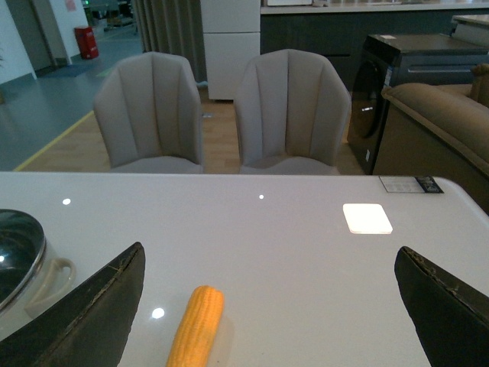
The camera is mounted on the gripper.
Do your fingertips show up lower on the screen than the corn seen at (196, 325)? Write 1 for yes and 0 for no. 0.
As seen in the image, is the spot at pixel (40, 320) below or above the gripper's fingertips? In the image, the spot at pixel (40, 320) is below the gripper's fingertips.
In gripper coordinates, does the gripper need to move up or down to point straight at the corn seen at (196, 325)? The gripper should go down.
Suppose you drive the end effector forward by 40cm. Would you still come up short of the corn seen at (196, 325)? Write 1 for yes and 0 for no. 0
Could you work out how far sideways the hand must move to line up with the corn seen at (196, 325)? 7.0cm to the left, approximately.
